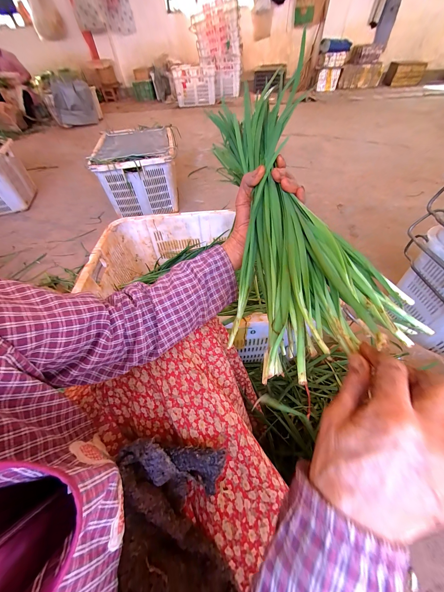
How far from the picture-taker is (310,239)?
0.251m

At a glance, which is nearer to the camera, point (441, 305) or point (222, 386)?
point (222, 386)

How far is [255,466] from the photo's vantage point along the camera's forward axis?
0.287m

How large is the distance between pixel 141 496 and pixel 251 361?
1.619ft

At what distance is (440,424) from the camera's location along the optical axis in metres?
0.135

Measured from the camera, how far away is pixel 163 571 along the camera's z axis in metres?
0.227

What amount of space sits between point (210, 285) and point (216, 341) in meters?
0.096

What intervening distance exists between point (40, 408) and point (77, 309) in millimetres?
101

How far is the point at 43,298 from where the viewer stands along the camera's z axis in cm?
22.9

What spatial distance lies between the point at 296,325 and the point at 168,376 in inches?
8.03

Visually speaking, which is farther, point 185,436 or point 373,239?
point 373,239

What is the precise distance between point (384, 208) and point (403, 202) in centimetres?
15.8

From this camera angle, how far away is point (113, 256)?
0.768 m

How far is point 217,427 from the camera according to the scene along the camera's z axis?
0.302 metres

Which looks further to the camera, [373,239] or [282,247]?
[373,239]

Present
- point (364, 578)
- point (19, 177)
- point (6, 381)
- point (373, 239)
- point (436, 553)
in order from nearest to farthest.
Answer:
point (364, 578), point (6, 381), point (436, 553), point (373, 239), point (19, 177)

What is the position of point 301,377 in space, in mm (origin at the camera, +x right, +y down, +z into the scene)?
(80, 83, 219)

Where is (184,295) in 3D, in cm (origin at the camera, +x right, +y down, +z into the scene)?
(-5.5, -0.1, 30.7)

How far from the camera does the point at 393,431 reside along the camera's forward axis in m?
0.133

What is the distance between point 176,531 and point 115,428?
0.499ft

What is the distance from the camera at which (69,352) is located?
23.5 cm

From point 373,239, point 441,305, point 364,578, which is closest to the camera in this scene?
point 364,578

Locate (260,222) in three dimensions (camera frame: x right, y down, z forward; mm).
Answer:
(51, -98, 290)
